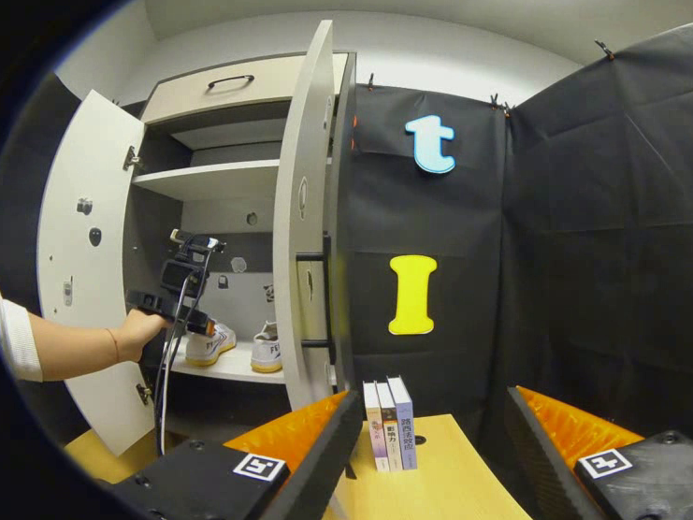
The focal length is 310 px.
So how far away from us is the point at 397,330 in this picture? Round it.
about 105 cm

Could you estimate how far the point at 503,136 is from the camera? Round it.
about 105 cm

For this image, determine the depth of the point at 289,92. Round it.
about 53 cm

How far from the camera would you say the point at 584,349 is? Round it.
about 61 cm

